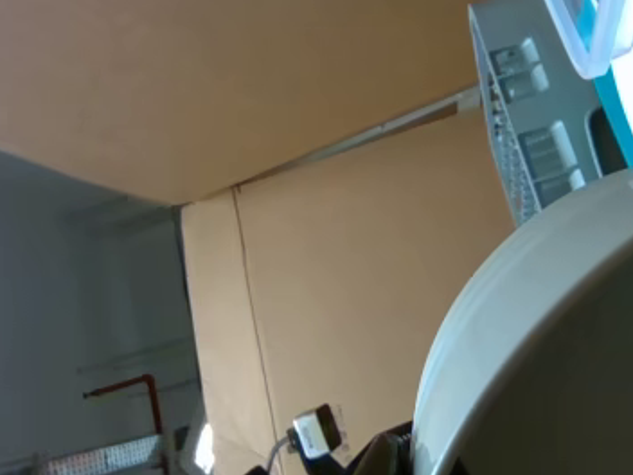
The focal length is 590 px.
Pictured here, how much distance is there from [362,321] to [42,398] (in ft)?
7.720

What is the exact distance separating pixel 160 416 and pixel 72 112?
245.3 cm

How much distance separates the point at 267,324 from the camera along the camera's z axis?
1.191 metres

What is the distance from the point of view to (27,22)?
667 millimetres

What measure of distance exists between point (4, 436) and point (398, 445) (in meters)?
3.129

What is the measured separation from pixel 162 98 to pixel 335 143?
361mm

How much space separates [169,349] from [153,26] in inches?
100.98

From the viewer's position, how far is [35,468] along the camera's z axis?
9.264 feet

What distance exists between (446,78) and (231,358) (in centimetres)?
68.2

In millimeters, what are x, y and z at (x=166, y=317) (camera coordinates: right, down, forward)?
(-745, 410, 3117)

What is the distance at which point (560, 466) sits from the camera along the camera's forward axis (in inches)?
4.90

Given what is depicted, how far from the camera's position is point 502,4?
59.1 cm

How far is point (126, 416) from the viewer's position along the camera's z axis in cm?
307.8

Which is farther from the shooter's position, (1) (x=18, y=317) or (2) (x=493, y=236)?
(1) (x=18, y=317)

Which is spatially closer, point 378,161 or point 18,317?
point 378,161

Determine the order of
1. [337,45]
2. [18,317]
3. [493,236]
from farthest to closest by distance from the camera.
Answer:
[18,317], [493,236], [337,45]

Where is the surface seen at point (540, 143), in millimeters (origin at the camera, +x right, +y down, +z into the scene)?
(221, -94, 552)

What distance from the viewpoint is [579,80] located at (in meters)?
0.545

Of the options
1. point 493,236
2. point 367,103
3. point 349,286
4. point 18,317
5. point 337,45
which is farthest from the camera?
point 18,317

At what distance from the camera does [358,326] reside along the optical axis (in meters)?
1.134

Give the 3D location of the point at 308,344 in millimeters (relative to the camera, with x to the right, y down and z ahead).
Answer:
(-11, 210, 1159)

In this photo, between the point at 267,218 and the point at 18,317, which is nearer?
the point at 267,218

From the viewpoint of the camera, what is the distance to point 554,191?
0.537 m
